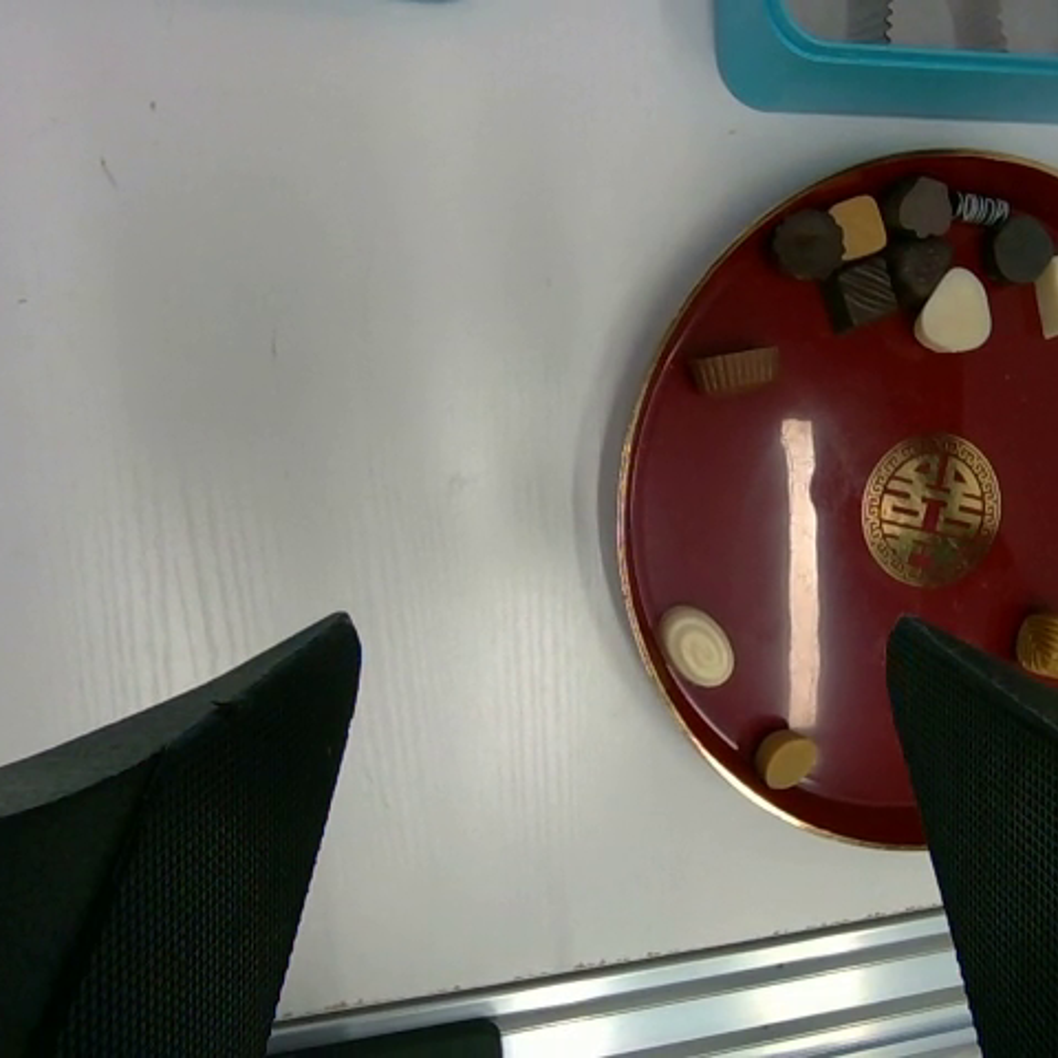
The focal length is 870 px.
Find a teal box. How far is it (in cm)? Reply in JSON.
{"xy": [779, 67], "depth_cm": 32.4}
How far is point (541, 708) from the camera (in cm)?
36.2
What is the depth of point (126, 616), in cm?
32.1
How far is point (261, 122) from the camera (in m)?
0.314
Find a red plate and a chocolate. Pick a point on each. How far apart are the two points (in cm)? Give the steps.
Red plate: pixel (743, 490), depth ~ 36.8 cm
Chocolate: pixel (807, 241), depth ~ 34.5 cm
Gap in the image plane ~ 10.1 cm
Depth gap = 36.8 - 34.5 = 2.3 cm
Straight-line distance = sqrt(gap in the image plane**2 + depth gap**2) = sqrt(10.1**2 + 2.3**2) = 10.4 cm
